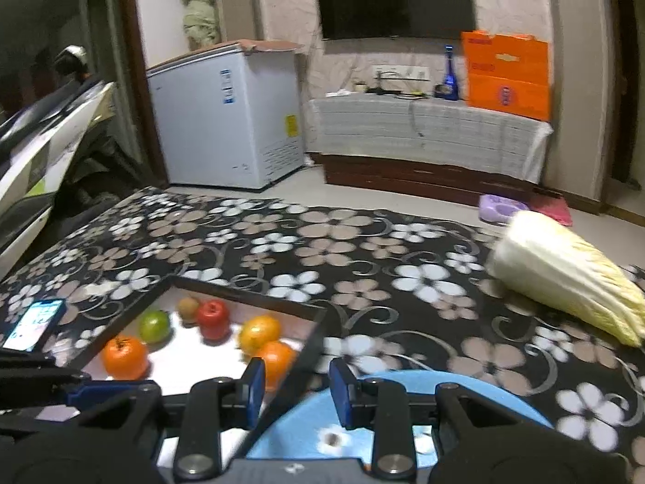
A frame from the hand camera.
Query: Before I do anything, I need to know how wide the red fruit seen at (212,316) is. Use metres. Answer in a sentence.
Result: Width-wise, the red fruit seen at (212,316) comes in at 0.029 meters.
